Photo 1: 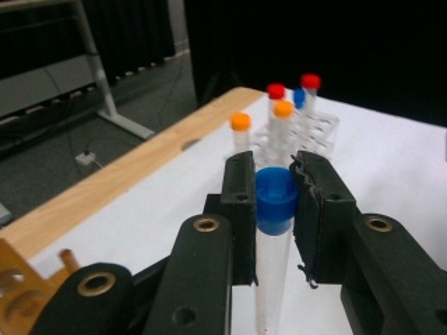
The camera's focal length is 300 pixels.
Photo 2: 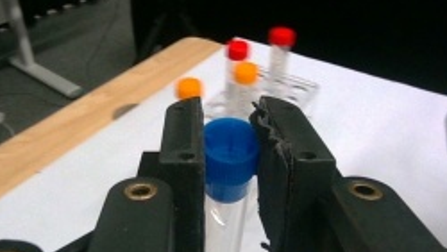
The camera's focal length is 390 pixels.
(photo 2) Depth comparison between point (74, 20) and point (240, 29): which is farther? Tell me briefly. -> Probably point (74, 20).
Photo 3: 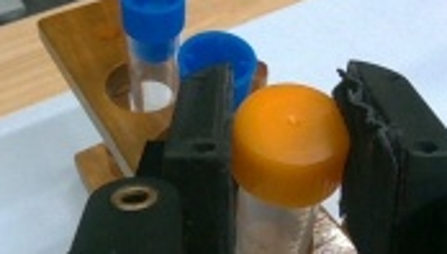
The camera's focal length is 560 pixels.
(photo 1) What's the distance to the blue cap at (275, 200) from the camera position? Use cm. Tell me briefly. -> Close to 8.8 centimetres.
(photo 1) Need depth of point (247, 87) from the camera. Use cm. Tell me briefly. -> Depth: 156.4 centimetres.
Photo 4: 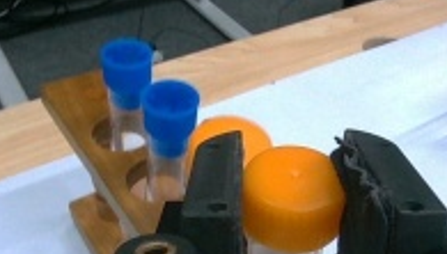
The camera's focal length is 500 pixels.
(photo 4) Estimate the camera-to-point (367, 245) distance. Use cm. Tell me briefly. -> About 7.7 centimetres.
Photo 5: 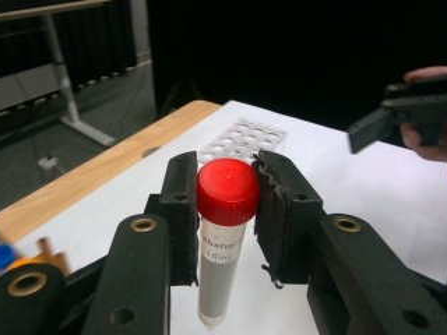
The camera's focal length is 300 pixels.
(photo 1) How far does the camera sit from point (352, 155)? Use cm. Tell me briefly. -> Somewhere near 44.8 centimetres.
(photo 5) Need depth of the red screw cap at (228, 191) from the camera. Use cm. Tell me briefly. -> It's about 9.1 centimetres away.
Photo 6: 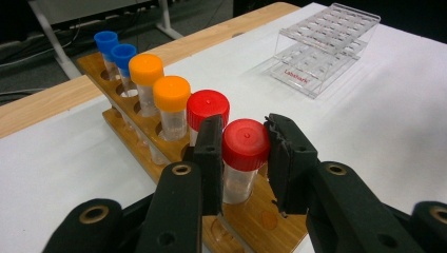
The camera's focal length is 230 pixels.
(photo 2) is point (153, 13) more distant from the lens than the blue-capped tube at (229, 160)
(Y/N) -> Y.
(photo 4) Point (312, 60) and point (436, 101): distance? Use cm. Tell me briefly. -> Close to 12.0 centimetres.
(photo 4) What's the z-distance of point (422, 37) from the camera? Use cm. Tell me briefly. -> Depth: 44.5 centimetres.
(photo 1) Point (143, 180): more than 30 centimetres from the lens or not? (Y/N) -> Y.
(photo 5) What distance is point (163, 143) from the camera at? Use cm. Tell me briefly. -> It's roughly 59.0 centimetres from the lens.
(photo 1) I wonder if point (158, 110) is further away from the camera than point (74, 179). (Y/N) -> Y.
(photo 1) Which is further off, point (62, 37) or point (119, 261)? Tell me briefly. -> Looks like point (62, 37).
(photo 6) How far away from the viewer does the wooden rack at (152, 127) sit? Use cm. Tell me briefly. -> The camera is 16.1 centimetres from the wooden rack at (152, 127).
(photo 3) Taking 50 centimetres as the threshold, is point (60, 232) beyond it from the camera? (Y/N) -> N.
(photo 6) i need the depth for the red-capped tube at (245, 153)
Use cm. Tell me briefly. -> Its depth is about 8.9 centimetres.
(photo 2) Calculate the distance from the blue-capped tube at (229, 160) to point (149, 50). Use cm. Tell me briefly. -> 156.4 centimetres or so.
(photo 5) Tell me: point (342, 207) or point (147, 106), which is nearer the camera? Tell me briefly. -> Point (342, 207) is in front.
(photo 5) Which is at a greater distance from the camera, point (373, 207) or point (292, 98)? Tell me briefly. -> Point (292, 98), by depth.
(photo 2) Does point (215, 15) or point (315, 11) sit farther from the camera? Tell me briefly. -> Farther: point (215, 15)
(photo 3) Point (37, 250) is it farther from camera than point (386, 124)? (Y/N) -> Y.
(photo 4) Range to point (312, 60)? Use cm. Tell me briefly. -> It's roughly 44.6 centimetres from the lens.
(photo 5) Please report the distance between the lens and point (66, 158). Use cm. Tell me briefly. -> It's roughly 154.0 centimetres from the lens.
